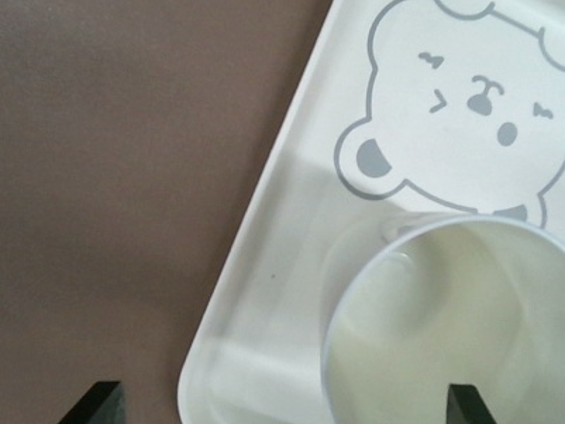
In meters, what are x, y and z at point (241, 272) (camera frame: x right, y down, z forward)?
(-0.015, 0.023, 0.212)

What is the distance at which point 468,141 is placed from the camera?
0.697ft

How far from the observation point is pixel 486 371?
19.7 centimetres

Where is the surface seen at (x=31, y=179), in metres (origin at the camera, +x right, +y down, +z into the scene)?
(-0.092, -0.012, 0.208)

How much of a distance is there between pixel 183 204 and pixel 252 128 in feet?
0.129

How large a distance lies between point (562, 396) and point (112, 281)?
162 millimetres

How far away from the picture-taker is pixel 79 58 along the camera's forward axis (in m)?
0.204

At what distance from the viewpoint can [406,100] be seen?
20.9 cm

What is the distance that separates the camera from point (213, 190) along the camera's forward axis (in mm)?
212

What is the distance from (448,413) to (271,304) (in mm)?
87

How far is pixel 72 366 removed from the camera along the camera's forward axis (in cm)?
21.7

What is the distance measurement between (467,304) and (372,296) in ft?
0.123

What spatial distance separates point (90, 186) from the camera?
209 mm

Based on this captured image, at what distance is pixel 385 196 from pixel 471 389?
0.296ft

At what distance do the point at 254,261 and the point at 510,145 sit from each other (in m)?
0.112

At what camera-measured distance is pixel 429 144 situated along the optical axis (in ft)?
0.694

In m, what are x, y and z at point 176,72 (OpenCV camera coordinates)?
(-0.039, -0.052, 0.206)

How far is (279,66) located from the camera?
20.8cm
